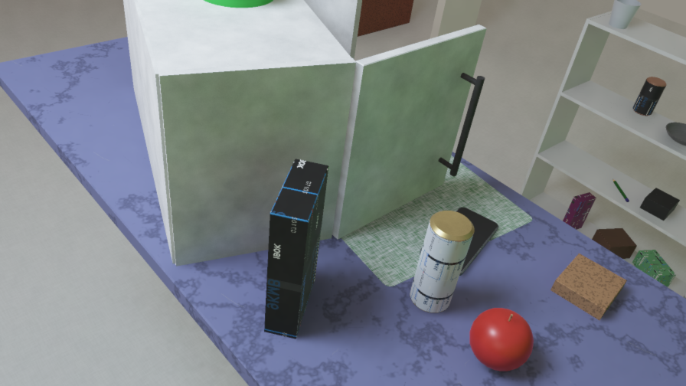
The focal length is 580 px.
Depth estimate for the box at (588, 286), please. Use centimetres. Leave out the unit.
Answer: 78.9
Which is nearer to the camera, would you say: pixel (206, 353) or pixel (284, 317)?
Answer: pixel (284, 317)
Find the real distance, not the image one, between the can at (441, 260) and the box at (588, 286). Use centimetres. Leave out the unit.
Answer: 24.3
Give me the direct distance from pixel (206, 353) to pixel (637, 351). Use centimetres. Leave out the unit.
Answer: 129.5
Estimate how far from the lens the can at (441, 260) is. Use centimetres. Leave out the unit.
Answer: 68.7
